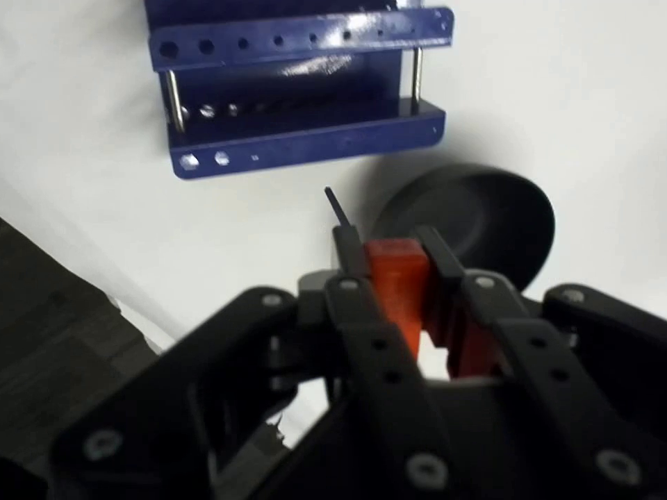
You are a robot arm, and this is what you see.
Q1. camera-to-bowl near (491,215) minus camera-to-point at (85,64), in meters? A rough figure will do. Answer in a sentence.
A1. With the point at (85,64) set to zero depth, the bowl near (491,215) sits at 0.12 m.

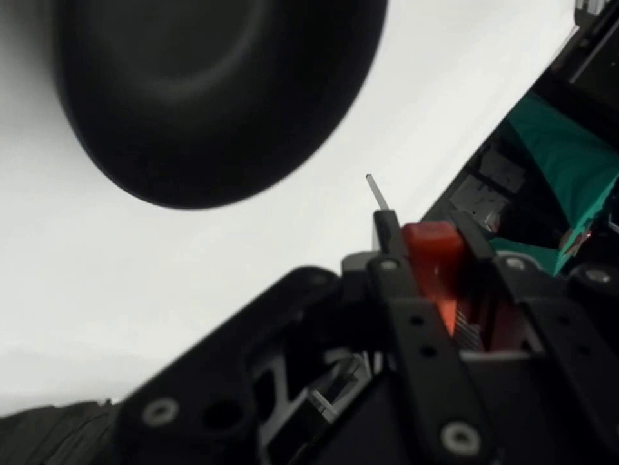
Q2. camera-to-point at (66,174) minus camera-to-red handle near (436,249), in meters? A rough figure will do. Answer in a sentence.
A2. With the red handle near (436,249) set to zero depth, the point at (66,174) sits at 0.13 m.

